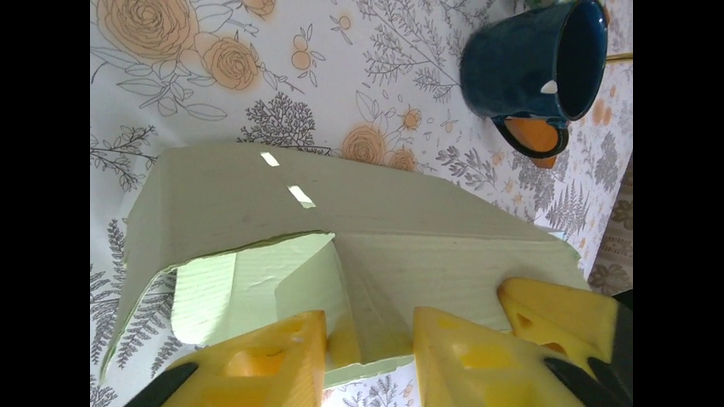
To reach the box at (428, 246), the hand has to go right.
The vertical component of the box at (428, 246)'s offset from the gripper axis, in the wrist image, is 0.4 cm up.
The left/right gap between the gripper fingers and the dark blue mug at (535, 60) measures 12.2 cm to the right.
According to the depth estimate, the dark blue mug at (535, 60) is 23.8 cm from the camera.
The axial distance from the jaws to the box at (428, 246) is 3.5 cm.
